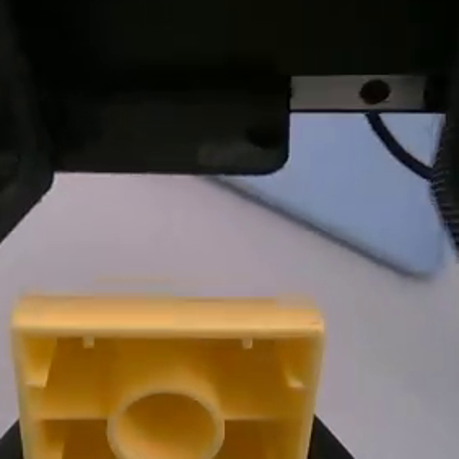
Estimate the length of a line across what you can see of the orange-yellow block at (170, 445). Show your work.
Actual span ≈ 3.3 cm
Opposite edges: (23, 445), (306, 445)
Span in pixels = 306 - 23 = 283 px
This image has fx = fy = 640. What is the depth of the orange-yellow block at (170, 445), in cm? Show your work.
Distance = focal length × actual span / span in pixels = 640 × 3.3 / 283 = 7.5 cm
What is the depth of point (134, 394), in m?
0.073
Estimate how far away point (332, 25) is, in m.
0.117
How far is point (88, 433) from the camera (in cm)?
7.8
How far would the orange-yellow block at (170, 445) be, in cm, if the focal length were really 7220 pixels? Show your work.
Distance = focal length × actual span / span in pixels = 7220 × 3.3 / 283 = 84.2 cm
